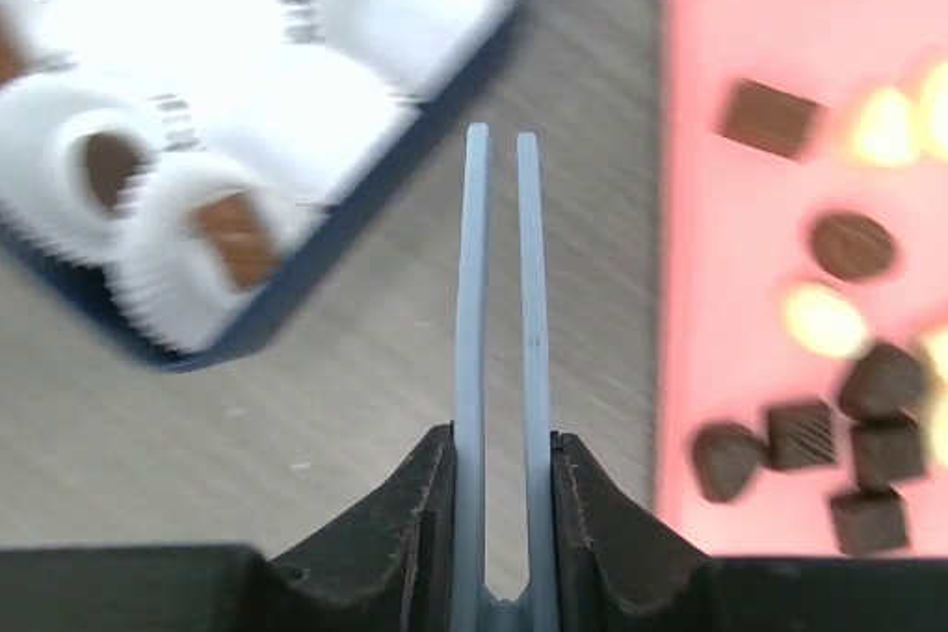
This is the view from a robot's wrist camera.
the brown chocolate at pixel x=768, y=119 max extent:
3.2 cm
line length the cream-white chocolate at pixel x=822, y=318 to the tray at pixel x=818, y=2:
12.1 cm
the cream-white chocolate at pixel x=822, y=318 - width:
2.4 cm
